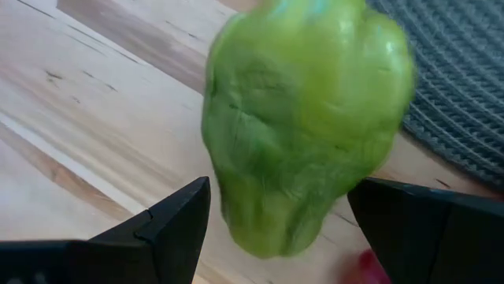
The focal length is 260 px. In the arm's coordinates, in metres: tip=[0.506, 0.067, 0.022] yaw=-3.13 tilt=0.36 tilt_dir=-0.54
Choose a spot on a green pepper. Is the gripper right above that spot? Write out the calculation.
Green pepper: at (303, 118)
Spot straight below the gripper: (281, 185)
Gap right in the image ~ 0.011 m
Gap up in the image ~ 0.031 m
Image right, in the arm's axes = (cos(yaw), sin(yaw)) = (cos(-3.13), sin(-3.13)) = (-1.000, -0.012)
Image up, in the arm's axes = (-sin(yaw), cos(yaw)) = (0.012, -1.000)
Move = gap right * image right + gap up * image up = 0.011 * (-1.000, -0.012) + 0.031 * (0.012, -1.000) = (-0.011, -0.031) m
Goal = tip + move = (0.506, 0.067) + (-0.011, -0.031) = (0.495, 0.036) m
Length of the move = sqrt((-0.011)**2 + (-0.031)**2) = 0.033 m
Lined up (within 0.02 m)? 0.033 >= 0.02, so no
